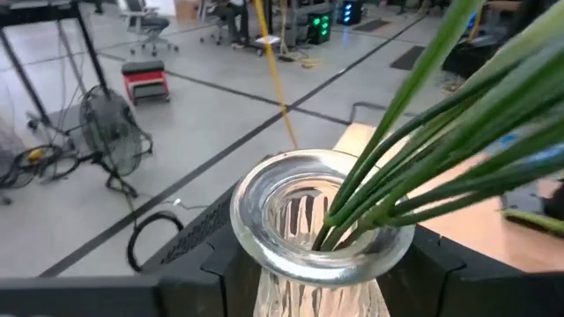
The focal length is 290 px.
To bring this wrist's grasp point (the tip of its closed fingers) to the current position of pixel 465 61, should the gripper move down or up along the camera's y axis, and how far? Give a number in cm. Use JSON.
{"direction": "up", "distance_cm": 18.5}

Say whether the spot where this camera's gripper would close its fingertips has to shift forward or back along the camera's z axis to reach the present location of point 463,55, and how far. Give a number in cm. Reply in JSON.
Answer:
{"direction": "forward", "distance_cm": 35.8}

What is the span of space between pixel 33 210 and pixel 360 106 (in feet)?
8.197

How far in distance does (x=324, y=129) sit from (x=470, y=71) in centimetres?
187.9

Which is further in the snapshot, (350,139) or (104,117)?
(104,117)

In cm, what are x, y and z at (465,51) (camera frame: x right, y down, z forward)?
(29.8, -18.0, 46.3)

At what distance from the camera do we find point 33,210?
1569mm

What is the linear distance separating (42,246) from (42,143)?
3.396 feet

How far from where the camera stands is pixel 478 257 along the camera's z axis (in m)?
0.062

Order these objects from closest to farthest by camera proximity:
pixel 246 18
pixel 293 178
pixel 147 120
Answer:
1. pixel 293 178
2. pixel 147 120
3. pixel 246 18

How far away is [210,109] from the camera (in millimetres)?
2558

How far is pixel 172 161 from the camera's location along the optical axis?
1.934 meters

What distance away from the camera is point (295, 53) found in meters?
3.873

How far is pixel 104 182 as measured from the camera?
5.756ft

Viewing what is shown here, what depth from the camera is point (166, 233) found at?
1.437 m

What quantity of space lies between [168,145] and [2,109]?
1429 millimetres

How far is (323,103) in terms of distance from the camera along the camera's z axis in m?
2.712

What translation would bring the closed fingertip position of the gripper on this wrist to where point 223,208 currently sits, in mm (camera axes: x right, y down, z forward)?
(-186, 117, 714)

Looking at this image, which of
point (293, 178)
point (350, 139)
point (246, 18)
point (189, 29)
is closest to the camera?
point (293, 178)

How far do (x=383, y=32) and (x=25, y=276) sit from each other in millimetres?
5306

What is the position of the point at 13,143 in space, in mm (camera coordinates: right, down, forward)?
(-1908, -121, 1989)

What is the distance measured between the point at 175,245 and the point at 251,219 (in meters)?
0.732

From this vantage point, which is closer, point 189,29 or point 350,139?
point 350,139

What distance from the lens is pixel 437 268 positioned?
0.197ft

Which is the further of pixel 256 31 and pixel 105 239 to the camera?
pixel 256 31

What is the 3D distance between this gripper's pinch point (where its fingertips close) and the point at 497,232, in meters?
0.474

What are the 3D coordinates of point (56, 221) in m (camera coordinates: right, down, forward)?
(-1.222, 0.325, 1.514)
